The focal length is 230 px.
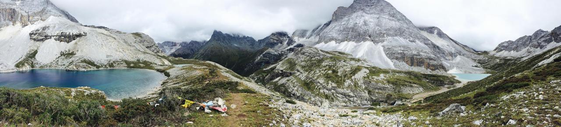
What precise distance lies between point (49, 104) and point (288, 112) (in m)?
25.0

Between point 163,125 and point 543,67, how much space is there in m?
71.5

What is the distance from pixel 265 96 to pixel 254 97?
422 cm

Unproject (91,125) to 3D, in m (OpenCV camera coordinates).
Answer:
(-16.92, 5.58, 20.86)

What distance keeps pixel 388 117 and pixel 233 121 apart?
2094 centimetres

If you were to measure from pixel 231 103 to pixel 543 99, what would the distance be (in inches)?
1354

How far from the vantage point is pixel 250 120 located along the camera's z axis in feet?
88.3

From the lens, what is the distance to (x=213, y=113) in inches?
1097

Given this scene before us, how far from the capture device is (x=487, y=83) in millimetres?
59656

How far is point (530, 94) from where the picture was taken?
80.4ft

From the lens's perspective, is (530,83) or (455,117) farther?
(530,83)

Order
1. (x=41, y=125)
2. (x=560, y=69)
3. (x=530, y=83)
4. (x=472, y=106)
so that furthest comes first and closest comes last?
(x=560, y=69) → (x=530, y=83) → (x=472, y=106) → (x=41, y=125)

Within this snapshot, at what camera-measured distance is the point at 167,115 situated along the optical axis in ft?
80.1

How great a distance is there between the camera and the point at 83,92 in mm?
57781

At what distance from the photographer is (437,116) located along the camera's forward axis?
86.5 feet

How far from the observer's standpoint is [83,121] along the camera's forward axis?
2062 cm

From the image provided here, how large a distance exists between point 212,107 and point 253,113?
523 cm

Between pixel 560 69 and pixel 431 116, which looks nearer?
pixel 431 116

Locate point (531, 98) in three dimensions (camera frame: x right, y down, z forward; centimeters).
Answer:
(2475, 345, 2291)

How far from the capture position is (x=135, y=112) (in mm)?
23391

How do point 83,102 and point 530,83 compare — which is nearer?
point 83,102

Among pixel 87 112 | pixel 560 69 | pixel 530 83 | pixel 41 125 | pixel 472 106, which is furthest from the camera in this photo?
pixel 560 69

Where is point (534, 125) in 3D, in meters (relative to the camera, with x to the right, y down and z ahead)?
(17.78, 4.33, 16.28)
